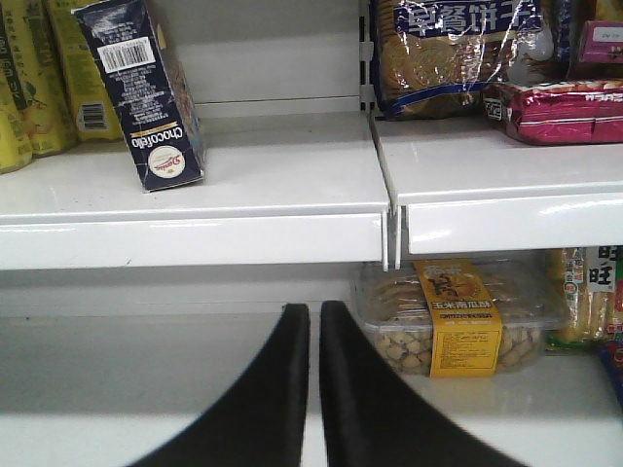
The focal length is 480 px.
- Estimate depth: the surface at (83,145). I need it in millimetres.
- Roughly 500 millimetres from the viewpoint.
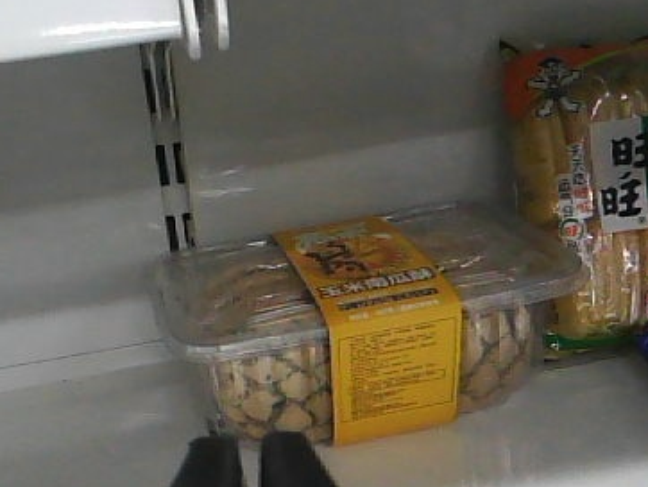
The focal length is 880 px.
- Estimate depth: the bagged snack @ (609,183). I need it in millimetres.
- Roughly 580 millimetres from the viewpoint.
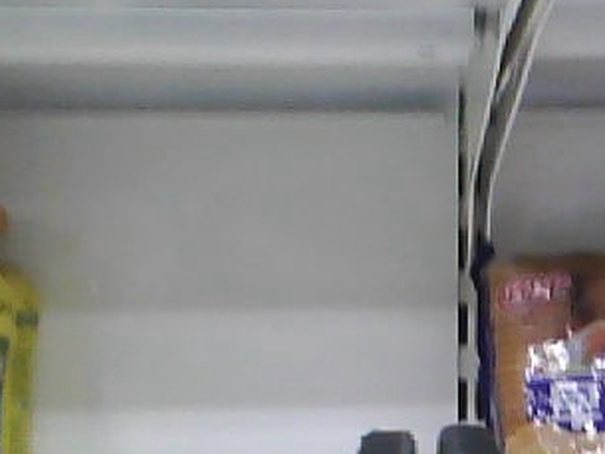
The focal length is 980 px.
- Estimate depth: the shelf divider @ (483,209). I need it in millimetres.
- Roughly 588 millimetres from the viewpoint.
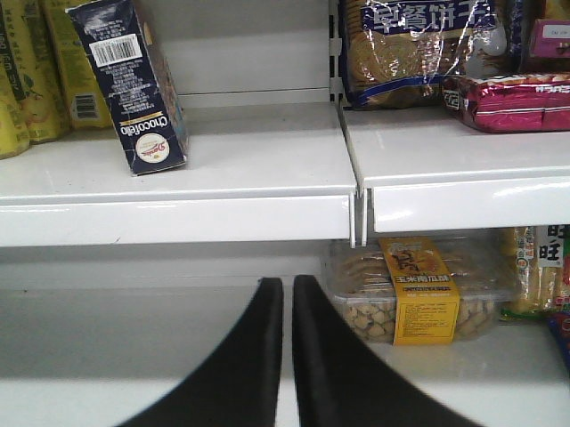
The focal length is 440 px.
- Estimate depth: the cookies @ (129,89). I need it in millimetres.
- Roughly 309 millimetres from the viewpoint.
